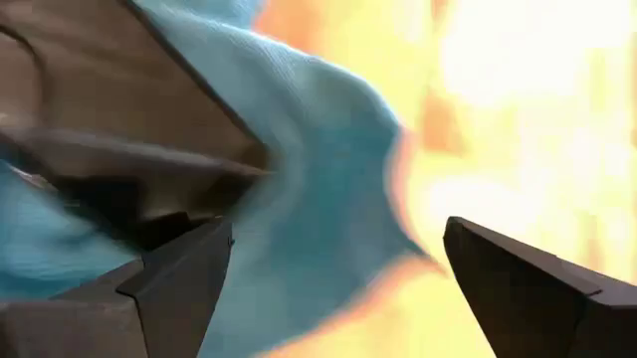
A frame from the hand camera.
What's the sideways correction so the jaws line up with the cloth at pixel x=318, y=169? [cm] left: 1.0 centimeters
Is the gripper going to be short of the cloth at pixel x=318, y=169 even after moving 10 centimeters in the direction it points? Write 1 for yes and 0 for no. 0
